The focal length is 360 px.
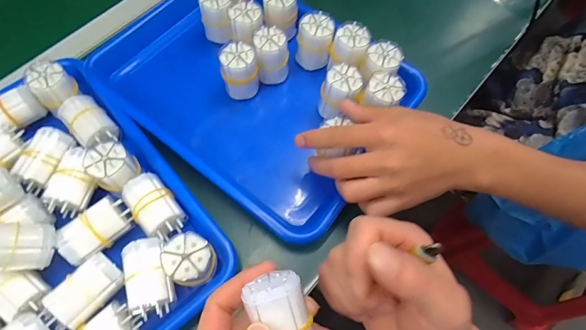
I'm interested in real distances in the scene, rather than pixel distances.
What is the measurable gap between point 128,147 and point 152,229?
11.5 centimetres

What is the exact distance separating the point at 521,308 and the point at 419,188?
85.3cm

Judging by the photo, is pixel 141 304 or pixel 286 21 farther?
pixel 286 21

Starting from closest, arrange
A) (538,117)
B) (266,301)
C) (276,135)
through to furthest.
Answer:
(266,301), (276,135), (538,117)

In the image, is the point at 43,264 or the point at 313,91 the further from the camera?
the point at 313,91

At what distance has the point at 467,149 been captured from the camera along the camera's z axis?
0.307 metres

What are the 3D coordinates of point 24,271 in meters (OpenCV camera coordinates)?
(-0.234, 0.093, 0.305)

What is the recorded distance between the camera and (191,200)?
13.52 inches

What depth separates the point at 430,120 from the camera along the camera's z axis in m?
0.316

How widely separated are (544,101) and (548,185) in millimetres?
459

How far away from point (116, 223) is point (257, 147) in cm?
16.1

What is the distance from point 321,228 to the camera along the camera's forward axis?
336 mm

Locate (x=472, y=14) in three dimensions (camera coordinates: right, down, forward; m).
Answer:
(0.270, -0.227, 0.543)

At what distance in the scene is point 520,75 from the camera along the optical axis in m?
0.713

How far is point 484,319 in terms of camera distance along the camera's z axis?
1043 mm

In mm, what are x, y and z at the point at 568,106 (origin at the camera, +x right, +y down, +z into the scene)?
(463, -98, 612)

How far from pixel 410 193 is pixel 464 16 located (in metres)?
0.376

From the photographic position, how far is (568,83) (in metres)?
0.643

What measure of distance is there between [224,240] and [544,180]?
0.287 metres

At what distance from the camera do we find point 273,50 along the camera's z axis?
1.239ft

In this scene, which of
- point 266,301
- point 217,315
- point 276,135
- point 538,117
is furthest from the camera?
point 538,117

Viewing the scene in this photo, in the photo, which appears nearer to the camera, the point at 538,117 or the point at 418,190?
the point at 418,190

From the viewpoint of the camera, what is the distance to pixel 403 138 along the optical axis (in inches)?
11.84
